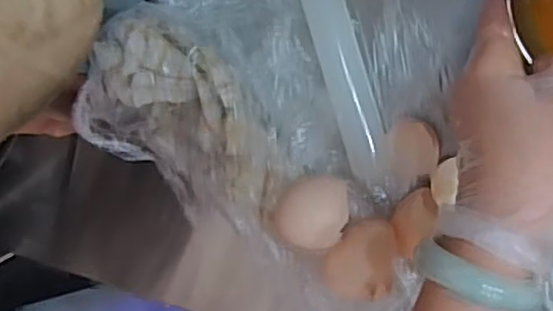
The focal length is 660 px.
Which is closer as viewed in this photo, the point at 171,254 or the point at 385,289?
the point at 385,289

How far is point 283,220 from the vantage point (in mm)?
384

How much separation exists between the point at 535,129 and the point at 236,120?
0.175m

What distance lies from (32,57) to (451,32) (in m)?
0.255

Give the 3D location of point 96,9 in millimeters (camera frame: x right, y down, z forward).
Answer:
(-69, -58, 265)

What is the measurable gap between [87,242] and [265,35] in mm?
288

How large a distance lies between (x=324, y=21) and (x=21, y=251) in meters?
0.298

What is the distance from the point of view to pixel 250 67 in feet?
1.383

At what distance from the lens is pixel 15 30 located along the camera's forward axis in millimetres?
231

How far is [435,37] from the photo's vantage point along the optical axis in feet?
1.332

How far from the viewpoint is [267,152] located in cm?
40.6

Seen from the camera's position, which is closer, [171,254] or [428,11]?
[428,11]

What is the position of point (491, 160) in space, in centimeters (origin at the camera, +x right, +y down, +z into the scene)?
(9.7, 0.2, 29.0)

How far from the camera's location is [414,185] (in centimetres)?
41.8

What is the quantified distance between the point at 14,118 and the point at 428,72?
24.6 cm

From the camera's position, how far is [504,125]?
291 millimetres

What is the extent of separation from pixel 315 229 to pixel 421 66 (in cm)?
12.5

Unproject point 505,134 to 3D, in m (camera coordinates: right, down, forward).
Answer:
(0.104, -0.009, 0.290)

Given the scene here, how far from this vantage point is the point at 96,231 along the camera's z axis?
2.031ft

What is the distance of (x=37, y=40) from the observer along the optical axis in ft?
0.791
